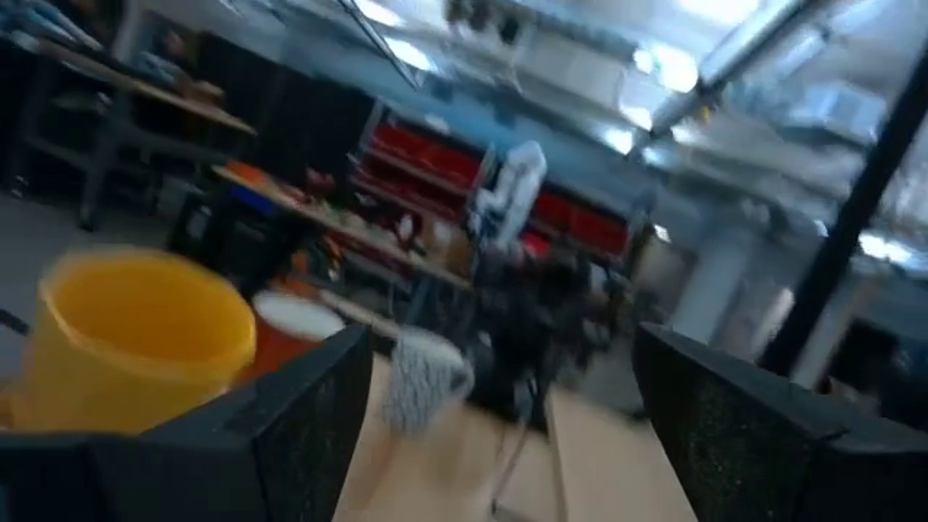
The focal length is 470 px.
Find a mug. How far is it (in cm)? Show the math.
Location: (429, 383)
Edge pixels: (421, 433), (439, 336)
Size in the image = √((439 - 421)² + (433 - 336)²) = 99 px
Real size ≈ 12.5 cm
Depth = focal length · real size / size in the image = 470 · 12.5 / 99 = 59.3 cm
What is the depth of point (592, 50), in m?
4.08
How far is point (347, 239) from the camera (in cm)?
316.1
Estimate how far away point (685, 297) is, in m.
4.30
